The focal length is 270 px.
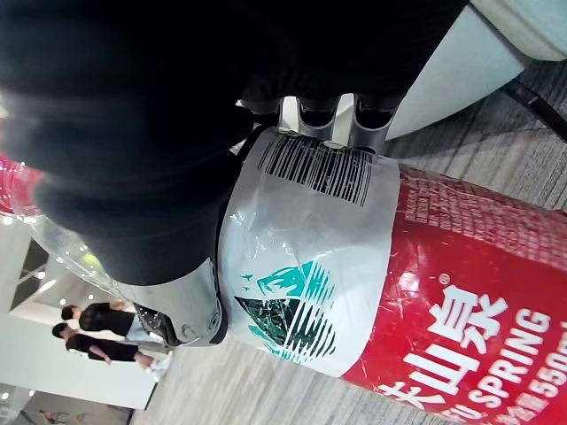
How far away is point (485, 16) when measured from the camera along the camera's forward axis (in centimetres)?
26.7

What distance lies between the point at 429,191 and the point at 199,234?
0.07 metres

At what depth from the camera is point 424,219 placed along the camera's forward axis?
77 mm

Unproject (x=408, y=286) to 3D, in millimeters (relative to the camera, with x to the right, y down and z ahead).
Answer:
(36, 17, 73)

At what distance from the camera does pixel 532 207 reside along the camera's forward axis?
0.287ft

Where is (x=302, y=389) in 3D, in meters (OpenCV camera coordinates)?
(0.072, 0.460, 0.738)

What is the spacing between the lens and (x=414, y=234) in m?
0.07

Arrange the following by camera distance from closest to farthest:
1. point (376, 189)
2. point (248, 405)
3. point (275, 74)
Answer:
point (275, 74) → point (376, 189) → point (248, 405)

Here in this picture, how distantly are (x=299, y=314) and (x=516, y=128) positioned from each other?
59.1 cm

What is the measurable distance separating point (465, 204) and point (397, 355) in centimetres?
5.0

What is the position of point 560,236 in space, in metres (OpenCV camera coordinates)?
(0.084, 0.004, 0.078)

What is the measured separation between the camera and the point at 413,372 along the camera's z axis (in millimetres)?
75

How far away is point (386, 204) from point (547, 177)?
0.48 metres

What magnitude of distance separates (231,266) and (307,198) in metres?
0.03

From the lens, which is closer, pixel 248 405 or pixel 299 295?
pixel 299 295

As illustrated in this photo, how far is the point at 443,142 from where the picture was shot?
0.60 m

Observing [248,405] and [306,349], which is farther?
[248,405]

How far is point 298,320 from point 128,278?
46mm

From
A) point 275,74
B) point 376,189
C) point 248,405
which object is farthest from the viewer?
point 248,405

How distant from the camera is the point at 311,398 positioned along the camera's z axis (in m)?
0.69

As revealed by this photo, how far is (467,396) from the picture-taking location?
0.07m

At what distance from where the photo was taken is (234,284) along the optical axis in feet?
0.25
